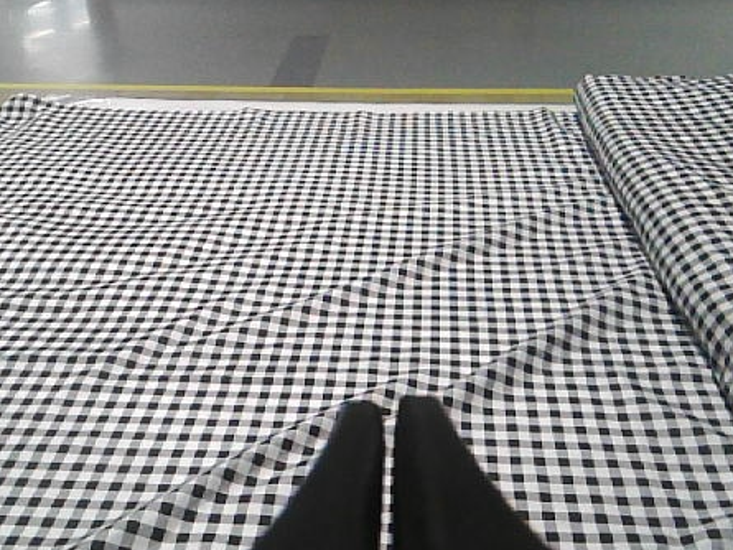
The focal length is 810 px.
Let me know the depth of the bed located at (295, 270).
100.6 centimetres
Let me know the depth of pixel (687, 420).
75.3 centimetres
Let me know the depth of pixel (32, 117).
146.8 centimetres
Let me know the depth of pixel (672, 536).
64.4 centimetres
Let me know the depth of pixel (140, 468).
72.8 centimetres
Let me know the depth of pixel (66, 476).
72.4 centimetres
